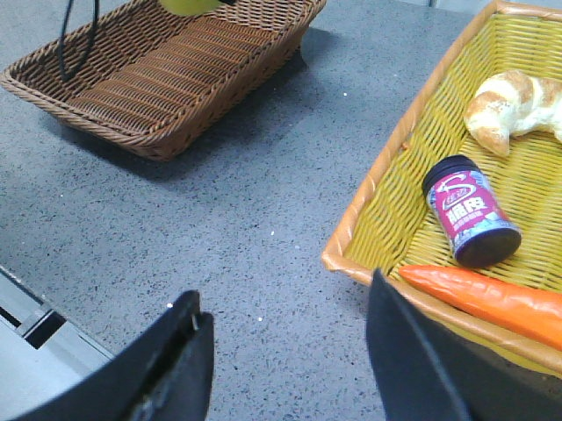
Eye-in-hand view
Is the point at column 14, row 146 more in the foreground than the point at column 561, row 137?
no
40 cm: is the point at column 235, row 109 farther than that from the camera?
yes
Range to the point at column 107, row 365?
Looks like 7.8 cm.
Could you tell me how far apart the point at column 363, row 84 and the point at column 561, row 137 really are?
Around 21.9 cm, point to point.
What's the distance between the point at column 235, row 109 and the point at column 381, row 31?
They're about 25.8 cm apart.
